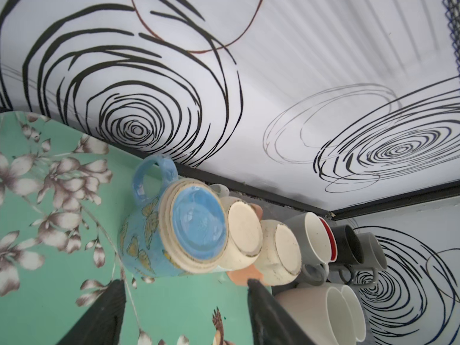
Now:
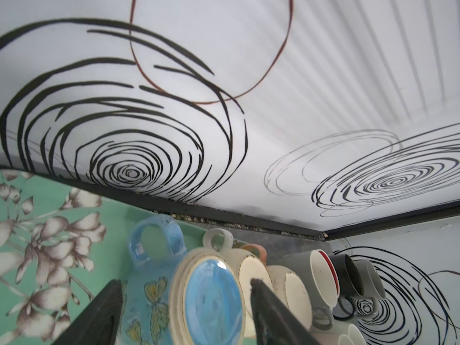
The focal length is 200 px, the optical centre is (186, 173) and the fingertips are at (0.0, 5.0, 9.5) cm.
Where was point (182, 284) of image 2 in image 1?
[171, 198]
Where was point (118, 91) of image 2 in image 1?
[121, 39]
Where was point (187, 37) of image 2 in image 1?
out of view
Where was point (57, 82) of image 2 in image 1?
[69, 30]
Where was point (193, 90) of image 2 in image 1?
[187, 38]
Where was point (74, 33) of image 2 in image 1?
out of view
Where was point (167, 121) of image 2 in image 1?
[165, 72]
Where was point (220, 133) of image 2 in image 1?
[215, 87]
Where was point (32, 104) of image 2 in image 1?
[49, 52]
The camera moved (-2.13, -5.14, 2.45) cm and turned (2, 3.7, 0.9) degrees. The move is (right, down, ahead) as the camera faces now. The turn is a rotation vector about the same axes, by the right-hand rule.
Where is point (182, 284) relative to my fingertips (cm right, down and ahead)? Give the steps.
Match in image 1: (171, 198)
Lens distortion: small
Corrected for the turn = (171, 198) rotated by (-2, -3.7, -0.9) degrees = (158, 206)
Parallax in y = 206 - 284 = -78 px
Pixels from centre = 206 - 173 = 33 px
Depth = (focal length * move down - pixels from centre * move ahead) / parallax = (200 * (-5.14) - 33 * 2.45) / (-78) = (-1028 - 80.85) / (-78) = -1108.85 / (-78) = 14.2 cm
Right of the camera: about -0.3 cm
Down from the camera: about 7.4 cm
Offset = (right, down, depth) - fingertips = (-0.3, 7.4, 14.2) - (0.0, 5.0, 9.5) = (-0.3, 2.4, 4.7) cm
Is that point where the fingertips would close? no
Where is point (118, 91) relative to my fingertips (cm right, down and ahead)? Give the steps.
Match in image 1: (121, 39)
Lens distortion: small, but non-square pixels can throw off triangulation
Depth: about 18.0 cm
Right of the camera: about -6.1 cm
Down from the camera: about -6.9 cm
Offset = (right, down, depth) - fingertips = (-6.1, -6.9, 18.0) - (0.0, 5.0, 9.5) = (-6.1, -11.9, 8.5) cm
Is that point where the fingertips would close? no
